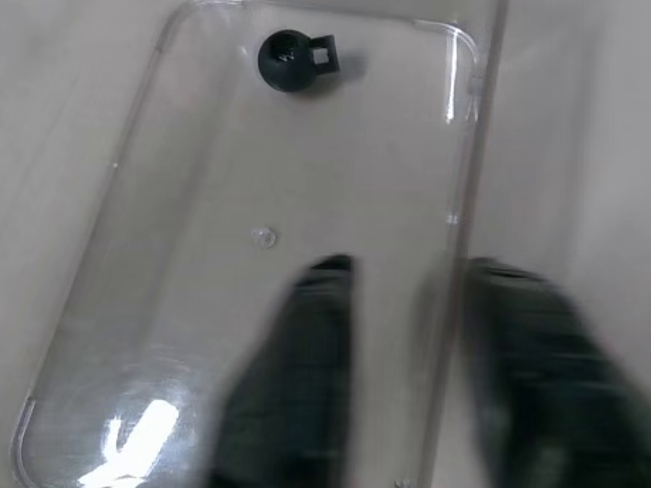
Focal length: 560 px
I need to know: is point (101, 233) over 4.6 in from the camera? yes
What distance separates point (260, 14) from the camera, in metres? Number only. 0.168
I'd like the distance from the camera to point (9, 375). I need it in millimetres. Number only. 143
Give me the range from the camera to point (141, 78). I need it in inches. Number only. 6.6
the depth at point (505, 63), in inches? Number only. 5.9
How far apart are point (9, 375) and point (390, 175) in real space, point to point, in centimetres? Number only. 10.9
